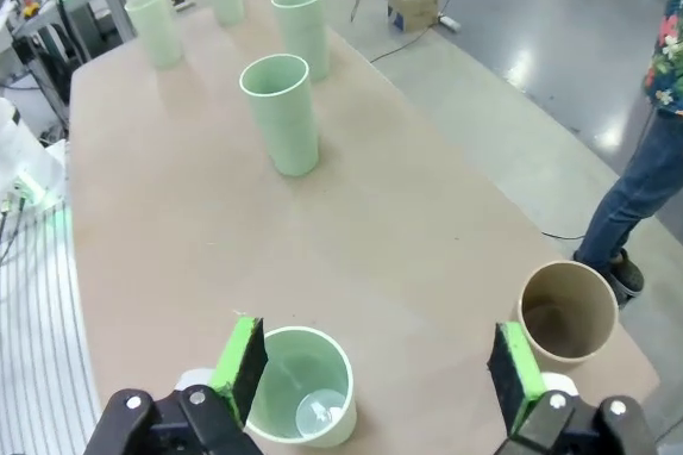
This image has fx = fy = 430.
In this picture, the taupe-brown cup located at (568, 313) is positioned, with respect to the mint cup located at (290, 103), to the right.
The way the mint cup located at (290, 103) must go, vertically in the frame, to land at the taupe-brown cup located at (568, 313) is down.
